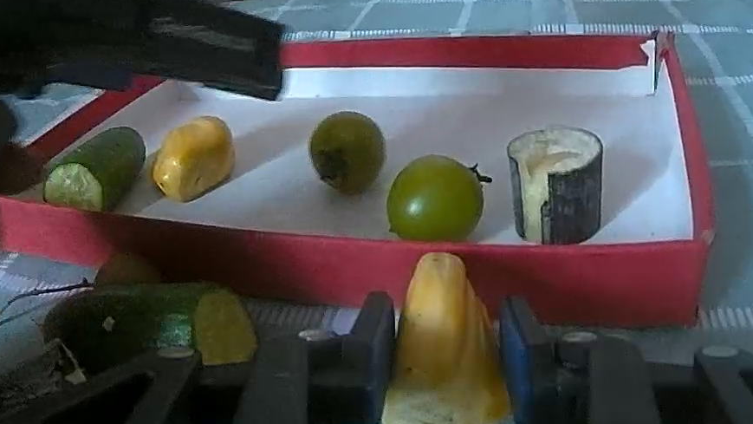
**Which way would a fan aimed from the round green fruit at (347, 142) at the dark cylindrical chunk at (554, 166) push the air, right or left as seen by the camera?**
Right.

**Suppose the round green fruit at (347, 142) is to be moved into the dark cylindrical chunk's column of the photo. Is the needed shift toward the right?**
Yes.

